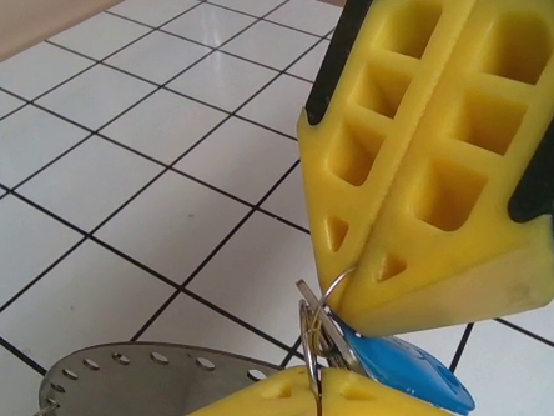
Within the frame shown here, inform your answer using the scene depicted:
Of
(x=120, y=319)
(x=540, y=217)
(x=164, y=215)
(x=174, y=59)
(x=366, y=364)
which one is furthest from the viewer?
(x=174, y=59)

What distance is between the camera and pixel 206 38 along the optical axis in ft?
2.132

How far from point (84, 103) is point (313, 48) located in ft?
0.928

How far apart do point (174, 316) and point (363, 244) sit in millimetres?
301

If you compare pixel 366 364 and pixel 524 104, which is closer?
pixel 524 104

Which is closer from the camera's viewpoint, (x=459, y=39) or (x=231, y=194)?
(x=459, y=39)

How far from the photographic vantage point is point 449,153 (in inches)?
3.05

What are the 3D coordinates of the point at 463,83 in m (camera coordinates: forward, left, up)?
(0.078, -0.030, 0.020)

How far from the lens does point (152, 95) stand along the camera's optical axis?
56.2 cm

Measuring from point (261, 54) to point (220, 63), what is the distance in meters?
0.054

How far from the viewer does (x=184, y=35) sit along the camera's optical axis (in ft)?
2.151

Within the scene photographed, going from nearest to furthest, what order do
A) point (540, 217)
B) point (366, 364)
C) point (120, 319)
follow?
point (540, 217), point (366, 364), point (120, 319)

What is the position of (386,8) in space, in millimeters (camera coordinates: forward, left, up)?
(89, -20, 36)

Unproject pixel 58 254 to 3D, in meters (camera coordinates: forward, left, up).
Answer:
(0.408, 0.176, -0.037)

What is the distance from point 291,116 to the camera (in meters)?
0.530

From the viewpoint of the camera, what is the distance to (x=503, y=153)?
3.05 inches

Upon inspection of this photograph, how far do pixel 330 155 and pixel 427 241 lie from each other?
0.026m

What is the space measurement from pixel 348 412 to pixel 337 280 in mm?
24

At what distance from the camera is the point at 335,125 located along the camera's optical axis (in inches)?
3.65

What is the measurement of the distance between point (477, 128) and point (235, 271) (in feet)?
1.063

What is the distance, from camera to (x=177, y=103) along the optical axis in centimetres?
55.0

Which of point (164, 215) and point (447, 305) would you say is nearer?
point (447, 305)

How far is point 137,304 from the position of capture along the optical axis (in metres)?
0.373
